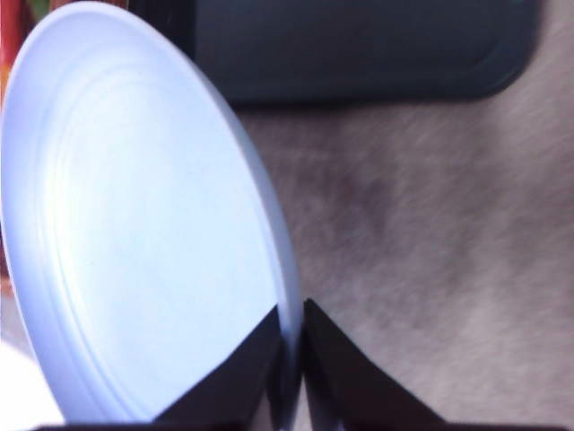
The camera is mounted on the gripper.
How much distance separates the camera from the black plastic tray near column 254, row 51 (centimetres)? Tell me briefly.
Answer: Maybe 23.6 centimeters.
